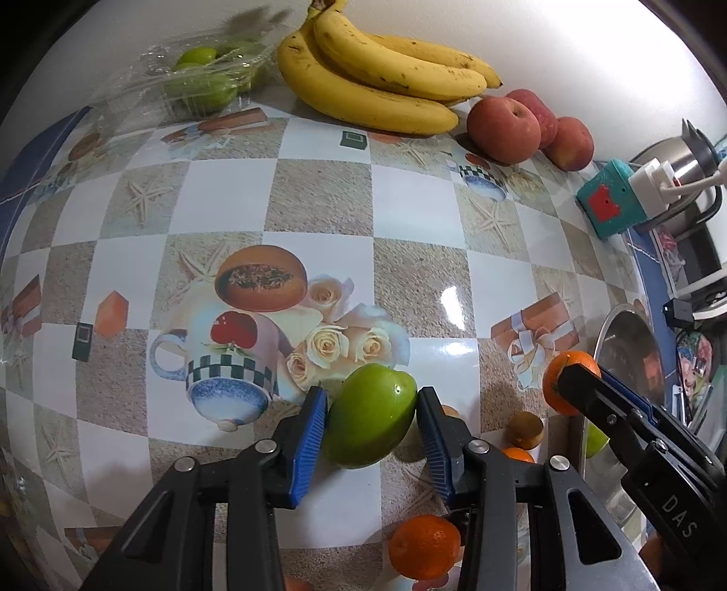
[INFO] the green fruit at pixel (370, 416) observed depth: 11 cm
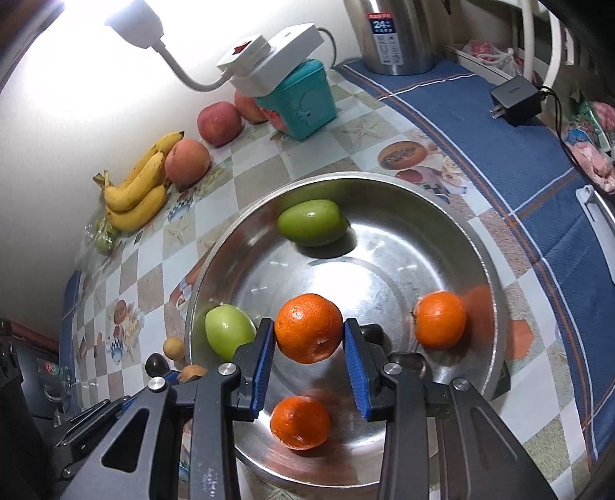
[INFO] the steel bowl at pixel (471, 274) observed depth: 12 cm
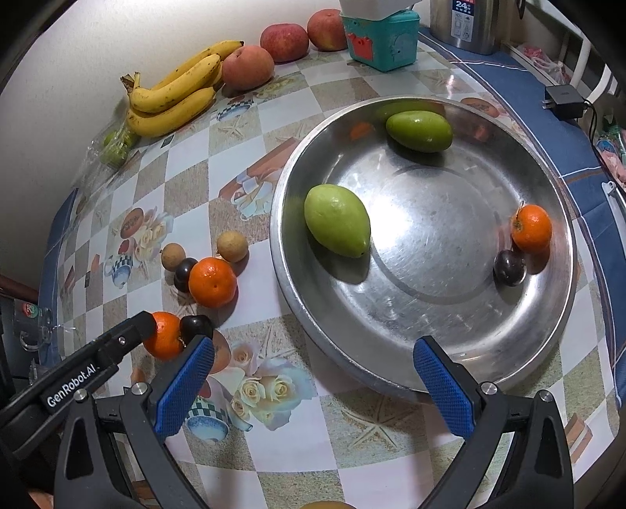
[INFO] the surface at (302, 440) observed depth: 14 cm
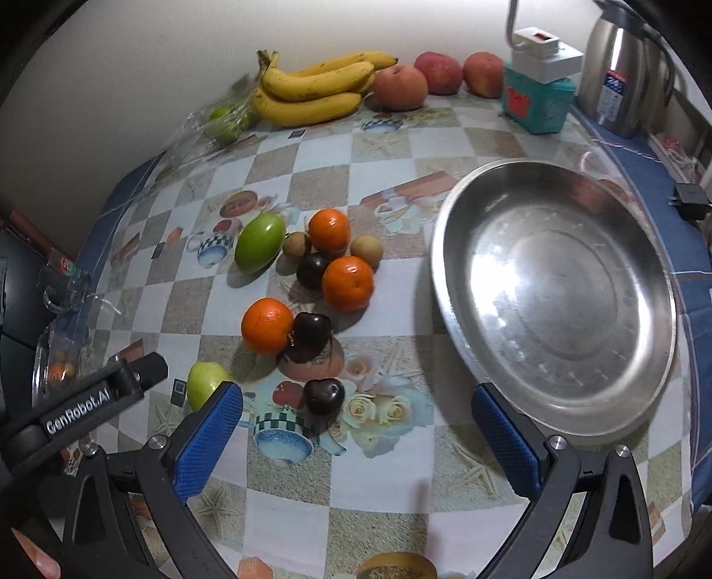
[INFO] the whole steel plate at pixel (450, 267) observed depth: 17 cm
